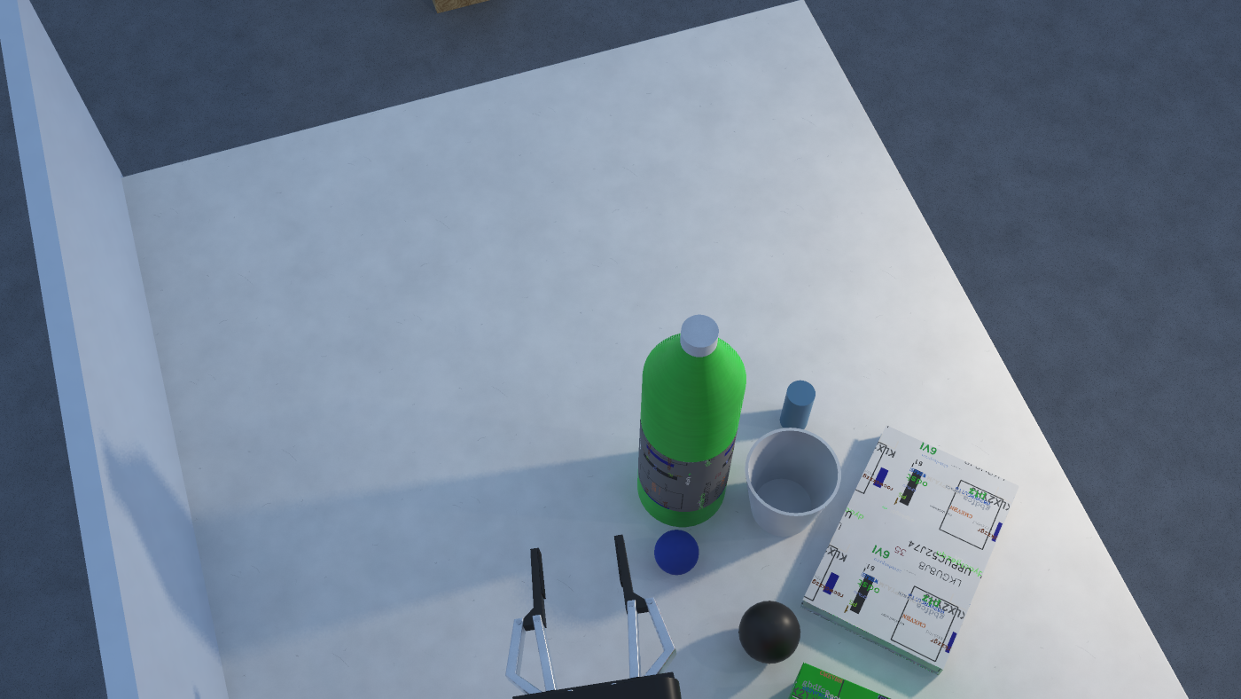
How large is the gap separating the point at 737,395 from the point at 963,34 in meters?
1.83

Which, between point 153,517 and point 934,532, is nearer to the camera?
point 153,517

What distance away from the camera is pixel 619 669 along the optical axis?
1.25 metres

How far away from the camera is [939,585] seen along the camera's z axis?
126.5 centimetres

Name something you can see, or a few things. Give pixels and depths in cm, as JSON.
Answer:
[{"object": "ball", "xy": [676, 552], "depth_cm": 125.7}, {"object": "book", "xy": [910, 549], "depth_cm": 128.2}]

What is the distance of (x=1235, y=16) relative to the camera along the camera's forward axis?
273.5 cm

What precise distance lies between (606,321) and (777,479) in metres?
0.25

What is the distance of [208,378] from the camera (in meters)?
1.39

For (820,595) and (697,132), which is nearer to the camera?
(820,595)

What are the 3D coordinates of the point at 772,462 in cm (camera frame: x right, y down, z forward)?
(14.8, 11.0, 130.7)

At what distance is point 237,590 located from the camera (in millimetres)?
1278

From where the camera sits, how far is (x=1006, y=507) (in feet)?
4.28

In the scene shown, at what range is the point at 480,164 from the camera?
1523 mm

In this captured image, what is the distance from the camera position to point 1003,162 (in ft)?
8.37

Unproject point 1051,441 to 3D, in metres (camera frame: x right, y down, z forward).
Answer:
(0.731, 0.155, 2.269)

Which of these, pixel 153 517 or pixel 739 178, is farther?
pixel 739 178

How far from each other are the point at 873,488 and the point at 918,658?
16.9cm

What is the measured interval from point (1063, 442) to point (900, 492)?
1.07 meters
